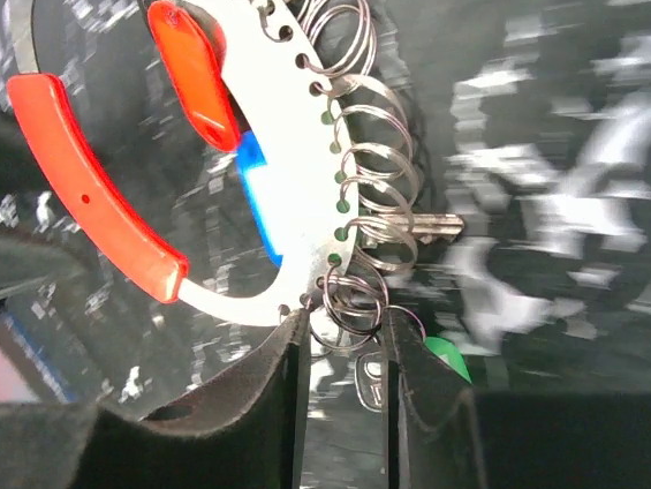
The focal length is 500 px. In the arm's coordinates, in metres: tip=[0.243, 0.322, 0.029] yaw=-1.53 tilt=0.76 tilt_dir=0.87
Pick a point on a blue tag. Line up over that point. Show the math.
Blue tag: pixel (258, 177)
Spot straight below the gripper: (366, 305)
Gap right in the picture ≈ -0.031 m
Gap up in the picture ≈ 0.038 m
Picture right, in the arm's axes = (cos(yaw), sin(yaw)) = (cos(-1.53), sin(-1.53)) = (0.041, -0.999)
Picture up, in the arm's axes = (-sin(yaw), cos(yaw)) = (0.999, 0.041)
Move = gap right · picture right + gap up · picture up = -0.031 · (0.041, -0.999) + 0.038 · (0.999, 0.041) = (0.037, 0.033) m
Goal = tip + move = (0.243, 0.322) + (0.037, 0.033) = (0.280, 0.355) m
Length of the move = √(0.037² + 0.033²) = 0.050 m
Lined up to begin with (within 0.02 m)? 0.050 ≥ 0.02, so no
